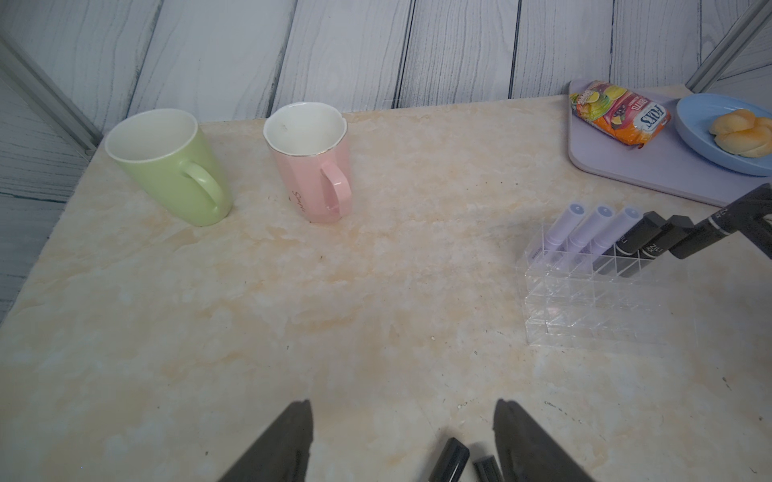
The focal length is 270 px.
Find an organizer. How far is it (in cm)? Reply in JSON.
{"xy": [623, 307], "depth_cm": 30.3}
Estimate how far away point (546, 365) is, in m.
0.268
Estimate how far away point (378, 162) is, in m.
0.404
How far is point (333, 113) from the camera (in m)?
0.274
